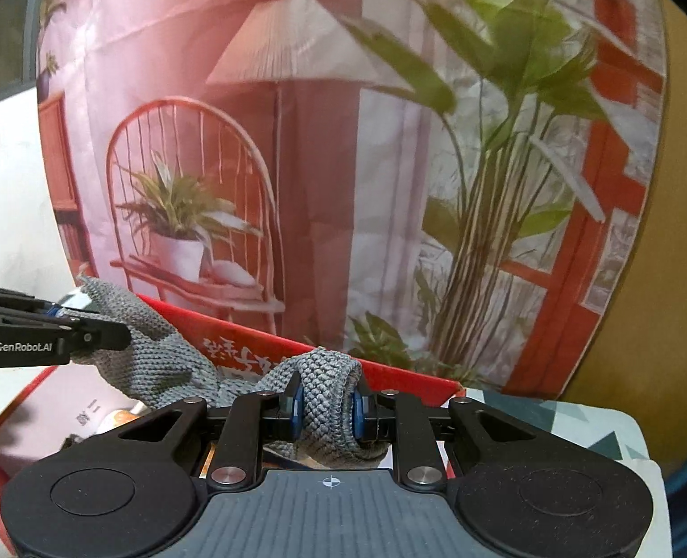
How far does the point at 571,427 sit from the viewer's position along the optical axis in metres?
0.314

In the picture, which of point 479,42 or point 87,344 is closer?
point 87,344

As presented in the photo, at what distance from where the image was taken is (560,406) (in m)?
0.346

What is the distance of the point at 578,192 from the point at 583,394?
0.332 metres

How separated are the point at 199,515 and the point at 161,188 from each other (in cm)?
58.5

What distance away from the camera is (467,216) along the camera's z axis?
39.4 cm

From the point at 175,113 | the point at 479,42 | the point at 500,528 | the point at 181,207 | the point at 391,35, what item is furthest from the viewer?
the point at 181,207

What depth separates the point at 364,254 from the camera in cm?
47.3

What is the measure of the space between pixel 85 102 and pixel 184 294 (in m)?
0.479

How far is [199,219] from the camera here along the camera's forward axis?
514 mm

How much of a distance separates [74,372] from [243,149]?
356mm

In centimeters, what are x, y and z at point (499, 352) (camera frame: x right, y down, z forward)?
(23.6, 10.7, 45.6)

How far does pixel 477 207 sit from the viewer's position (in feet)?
1.254

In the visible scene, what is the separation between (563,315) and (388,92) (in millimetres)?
375

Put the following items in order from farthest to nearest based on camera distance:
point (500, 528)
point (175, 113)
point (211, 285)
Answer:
point (211, 285) → point (175, 113) → point (500, 528)

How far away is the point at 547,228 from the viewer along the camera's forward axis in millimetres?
359

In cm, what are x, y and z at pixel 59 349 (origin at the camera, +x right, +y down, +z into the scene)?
(-14.4, 3.3, 12.1)

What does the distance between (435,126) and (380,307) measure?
0.276 meters

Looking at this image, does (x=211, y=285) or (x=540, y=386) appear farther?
(x=211, y=285)

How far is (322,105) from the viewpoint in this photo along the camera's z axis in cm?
37.6

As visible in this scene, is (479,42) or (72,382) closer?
(72,382)

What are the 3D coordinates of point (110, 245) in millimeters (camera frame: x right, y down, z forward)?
(-533, -87, 631)

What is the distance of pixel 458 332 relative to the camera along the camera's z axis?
1.560ft
